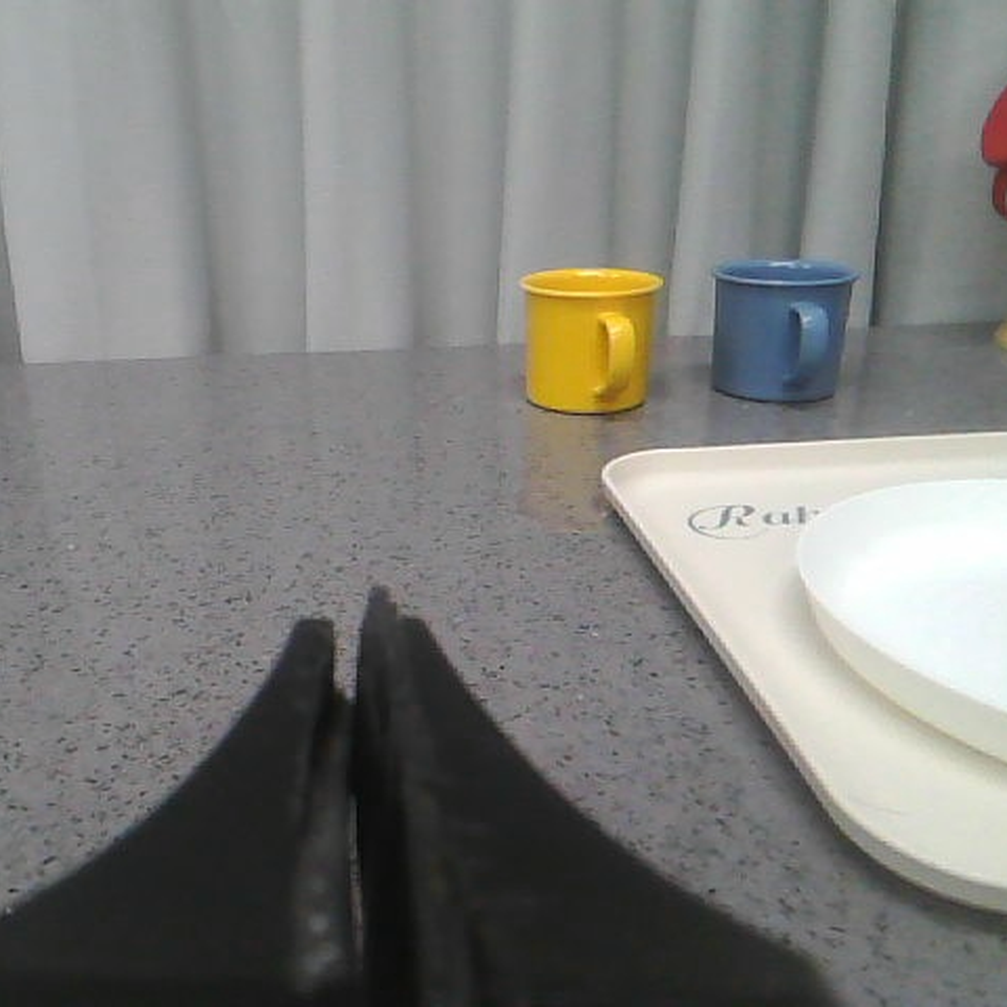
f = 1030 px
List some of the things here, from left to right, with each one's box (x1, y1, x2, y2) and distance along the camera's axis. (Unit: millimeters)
1. yellow mug: [520, 269, 663, 413]; 537 mm
2. blue mug: [711, 260, 858, 403]; 549 mm

